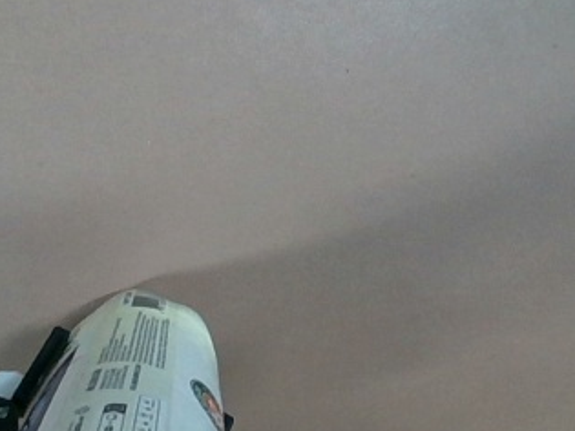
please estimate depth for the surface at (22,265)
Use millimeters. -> 336 mm
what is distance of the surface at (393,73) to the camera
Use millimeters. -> 353 mm
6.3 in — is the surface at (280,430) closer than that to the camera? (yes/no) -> No
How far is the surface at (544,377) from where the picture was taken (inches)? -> 15.5 in
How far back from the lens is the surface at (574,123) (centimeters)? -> 37.3 cm
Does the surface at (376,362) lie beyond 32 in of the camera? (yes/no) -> No
